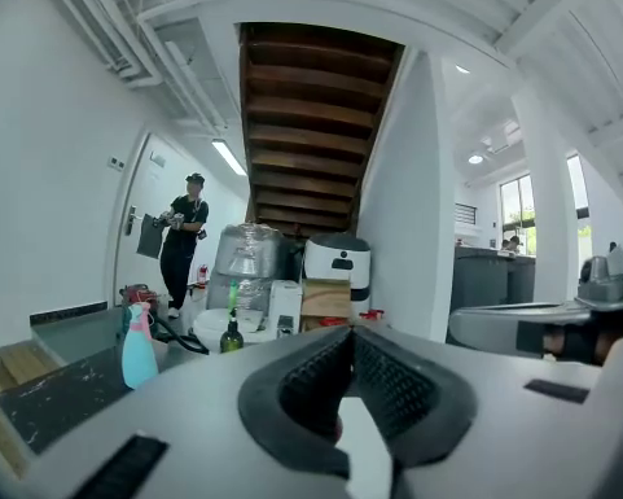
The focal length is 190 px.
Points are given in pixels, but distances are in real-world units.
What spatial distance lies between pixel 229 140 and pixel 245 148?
160.1 centimetres

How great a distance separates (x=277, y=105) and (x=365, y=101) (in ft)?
2.55

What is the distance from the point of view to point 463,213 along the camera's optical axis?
582.5 centimetres

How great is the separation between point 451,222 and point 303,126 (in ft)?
5.16

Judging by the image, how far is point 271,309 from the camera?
1226 mm

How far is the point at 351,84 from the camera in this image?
49.06 inches

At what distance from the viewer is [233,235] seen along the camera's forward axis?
5.123 ft

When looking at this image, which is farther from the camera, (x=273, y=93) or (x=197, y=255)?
(x=197, y=255)

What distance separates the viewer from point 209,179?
11.350ft

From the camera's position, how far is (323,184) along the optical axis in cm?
214.1

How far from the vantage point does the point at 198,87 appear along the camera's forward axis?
147.5 cm

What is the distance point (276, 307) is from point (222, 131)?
2717 mm

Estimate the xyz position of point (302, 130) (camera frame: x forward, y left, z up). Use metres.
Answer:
(1.694, 0.124, 1.134)

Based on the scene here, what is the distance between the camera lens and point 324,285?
1.25 meters

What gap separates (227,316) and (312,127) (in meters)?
1.72

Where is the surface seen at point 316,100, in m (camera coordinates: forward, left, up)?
(1.460, 0.007, 1.311)

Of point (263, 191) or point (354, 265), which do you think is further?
point (263, 191)

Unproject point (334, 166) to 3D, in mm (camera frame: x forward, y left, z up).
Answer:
(1921, -224, 867)

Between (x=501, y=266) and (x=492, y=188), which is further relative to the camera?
(x=492, y=188)

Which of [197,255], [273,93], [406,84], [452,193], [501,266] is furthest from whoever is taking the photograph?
[197,255]

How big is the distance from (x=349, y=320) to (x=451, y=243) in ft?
2.46

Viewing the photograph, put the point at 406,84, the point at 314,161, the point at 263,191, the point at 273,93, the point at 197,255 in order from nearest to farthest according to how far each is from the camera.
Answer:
1. the point at 406,84
2. the point at 273,93
3. the point at 314,161
4. the point at 263,191
5. the point at 197,255

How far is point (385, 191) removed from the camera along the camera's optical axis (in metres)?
1.60
